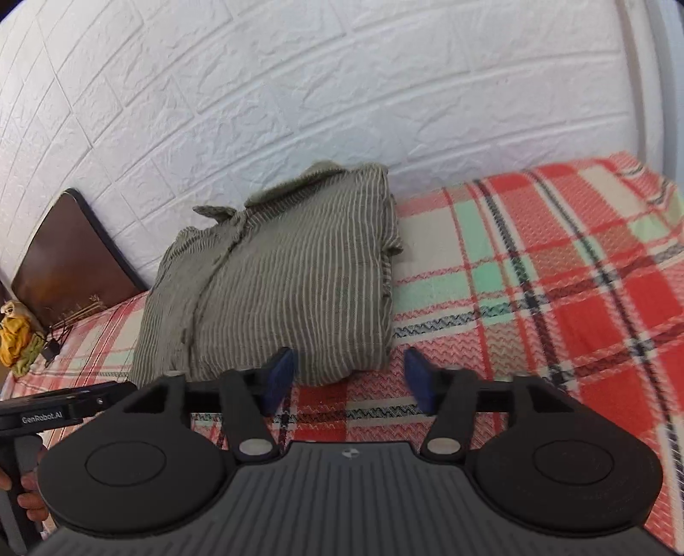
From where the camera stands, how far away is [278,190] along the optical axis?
270 millimetres

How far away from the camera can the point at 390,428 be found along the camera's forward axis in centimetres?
15.6

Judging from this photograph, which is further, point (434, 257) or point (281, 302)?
point (434, 257)

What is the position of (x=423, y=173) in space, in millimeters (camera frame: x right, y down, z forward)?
(78, -112, 330)

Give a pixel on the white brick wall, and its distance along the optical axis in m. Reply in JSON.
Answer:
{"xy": [299, 86], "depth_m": 0.282}

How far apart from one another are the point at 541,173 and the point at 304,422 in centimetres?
28.9

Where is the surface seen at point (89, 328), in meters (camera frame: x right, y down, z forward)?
(-0.580, 0.115, 0.524)

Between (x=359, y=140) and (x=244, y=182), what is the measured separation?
15.0cm

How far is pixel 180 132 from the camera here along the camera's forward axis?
0.325 meters

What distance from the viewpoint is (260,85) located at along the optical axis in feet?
0.931

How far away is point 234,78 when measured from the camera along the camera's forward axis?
0.914ft

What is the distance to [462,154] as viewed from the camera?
1.007ft

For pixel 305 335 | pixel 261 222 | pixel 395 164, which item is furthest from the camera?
pixel 395 164

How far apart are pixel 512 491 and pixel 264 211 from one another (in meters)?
0.276

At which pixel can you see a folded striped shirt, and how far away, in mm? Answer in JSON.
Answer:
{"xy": [291, 282], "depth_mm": 196}

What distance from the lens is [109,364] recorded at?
1.184 feet

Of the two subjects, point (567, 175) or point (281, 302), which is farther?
point (567, 175)

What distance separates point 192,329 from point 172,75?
0.296m

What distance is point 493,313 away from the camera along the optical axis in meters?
0.176

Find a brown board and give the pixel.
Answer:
(68, 261)

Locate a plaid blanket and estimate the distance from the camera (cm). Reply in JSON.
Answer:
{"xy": [535, 278], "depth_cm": 17.8}
